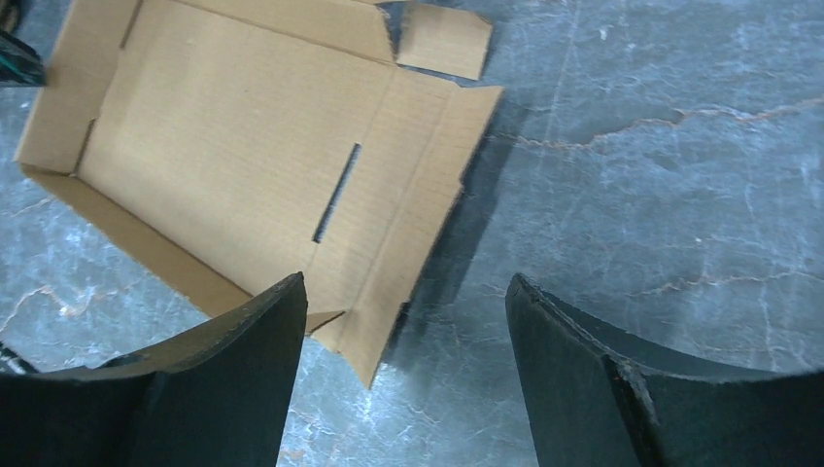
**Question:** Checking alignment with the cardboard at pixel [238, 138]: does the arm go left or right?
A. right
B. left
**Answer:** B

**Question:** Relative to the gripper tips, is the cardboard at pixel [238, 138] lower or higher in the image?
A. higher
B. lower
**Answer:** A

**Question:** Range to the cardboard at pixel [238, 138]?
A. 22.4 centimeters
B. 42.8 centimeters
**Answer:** A

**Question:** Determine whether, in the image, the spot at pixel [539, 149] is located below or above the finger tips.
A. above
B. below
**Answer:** A

